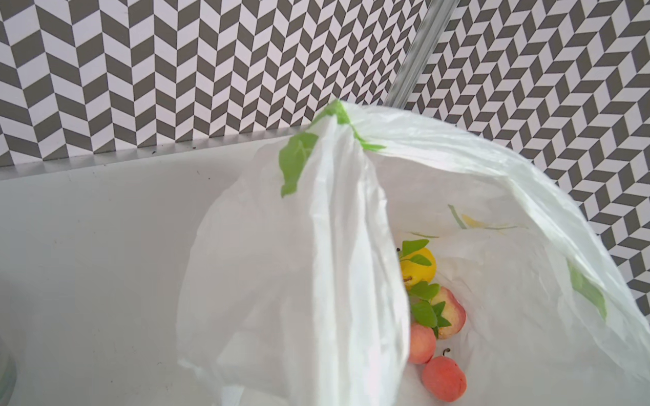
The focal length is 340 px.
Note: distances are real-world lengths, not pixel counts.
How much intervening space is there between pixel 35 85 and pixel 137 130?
10.6cm

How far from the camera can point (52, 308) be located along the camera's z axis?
0.286 meters

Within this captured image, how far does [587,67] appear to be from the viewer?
50.1cm

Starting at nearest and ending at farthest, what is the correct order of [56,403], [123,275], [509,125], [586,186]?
1. [56,403]
2. [123,275]
3. [586,186]
4. [509,125]

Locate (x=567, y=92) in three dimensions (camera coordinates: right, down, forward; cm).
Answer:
(36.3, -15.5, 52.3)

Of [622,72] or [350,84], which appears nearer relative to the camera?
[622,72]

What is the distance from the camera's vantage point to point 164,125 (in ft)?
1.467

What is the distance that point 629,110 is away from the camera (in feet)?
1.568

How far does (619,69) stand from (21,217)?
0.732 m

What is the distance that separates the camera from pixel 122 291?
31.4 centimetres

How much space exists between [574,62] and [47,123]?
0.681m

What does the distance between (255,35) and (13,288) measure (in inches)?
14.14

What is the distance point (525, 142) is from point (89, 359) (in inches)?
25.47

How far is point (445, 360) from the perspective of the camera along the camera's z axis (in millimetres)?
341

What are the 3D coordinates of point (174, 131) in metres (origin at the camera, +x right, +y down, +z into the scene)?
(-0.200, -0.087, 0.462)

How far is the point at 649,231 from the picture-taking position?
0.491 meters

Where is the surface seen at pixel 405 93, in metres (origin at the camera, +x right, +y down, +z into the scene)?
(0.165, -0.203, 0.702)

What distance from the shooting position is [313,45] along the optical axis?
0.512 meters

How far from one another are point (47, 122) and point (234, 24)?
22.8 centimetres

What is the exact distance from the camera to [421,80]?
68.6cm

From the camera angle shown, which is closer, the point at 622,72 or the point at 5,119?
the point at 5,119

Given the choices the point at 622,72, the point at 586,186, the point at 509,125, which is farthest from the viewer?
the point at 509,125

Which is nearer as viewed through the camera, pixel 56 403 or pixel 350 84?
pixel 56 403
